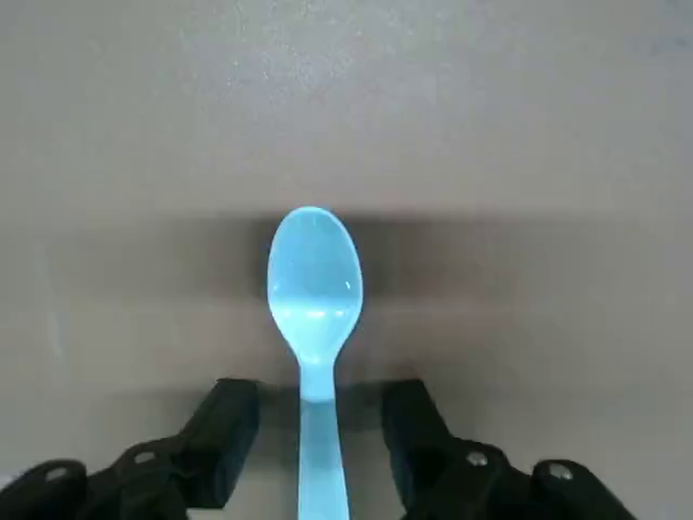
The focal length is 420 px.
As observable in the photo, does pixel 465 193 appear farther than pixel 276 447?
No

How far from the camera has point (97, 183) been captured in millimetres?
140

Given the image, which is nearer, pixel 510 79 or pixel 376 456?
pixel 510 79

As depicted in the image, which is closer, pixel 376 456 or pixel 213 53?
pixel 213 53

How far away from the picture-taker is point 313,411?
5.63 inches

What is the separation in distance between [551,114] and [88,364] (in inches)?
7.31

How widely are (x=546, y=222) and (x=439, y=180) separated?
3.9 cm

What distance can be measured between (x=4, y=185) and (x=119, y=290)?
0.051 metres

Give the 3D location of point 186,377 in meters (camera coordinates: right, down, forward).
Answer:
(-0.062, 0.043, 0.158)

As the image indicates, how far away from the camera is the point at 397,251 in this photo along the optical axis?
14.3cm

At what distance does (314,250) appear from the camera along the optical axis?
13.5 centimetres

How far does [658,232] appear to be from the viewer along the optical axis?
5.52 inches

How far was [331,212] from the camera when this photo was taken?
0.455ft

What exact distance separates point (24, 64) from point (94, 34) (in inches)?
0.99

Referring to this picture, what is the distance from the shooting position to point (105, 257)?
146 millimetres

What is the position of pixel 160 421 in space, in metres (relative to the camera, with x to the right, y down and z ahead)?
(-0.074, 0.062, 0.163)

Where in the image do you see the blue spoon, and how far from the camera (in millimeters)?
(315, 282), 136 millimeters

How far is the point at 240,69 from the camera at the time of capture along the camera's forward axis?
13.0cm
